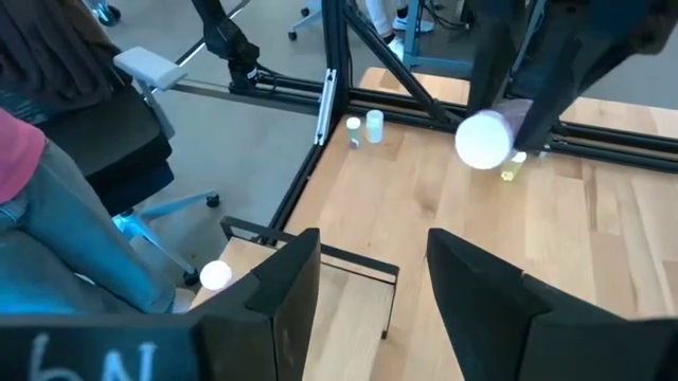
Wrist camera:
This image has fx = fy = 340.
Prompt: Find the depth of point [103, 110].
Response: 44.9 in

Prompt: Is the separation between the table seen at [466, 212] and the camera under 50 in? True or false?
Response: True

Prompt: What's the depth to point [326, 79]?
Response: 27.5 in

Prompt: Need depth of point [186, 259] from the camera.
Response: 57.8 in

Prompt: how far away is point [478, 334] from the camera in this shot
Response: 2.9 in

Prompt: Estimate how far from the lens point [100, 135] is.
Response: 41.7 in

Prompt: Could you tell me how far apart the table seen at [466, 212] and point [100, 135] really are?
Response: 43.3 in

Prompt: What is the depth value of point [616, 181]?
Response: 23.7 in

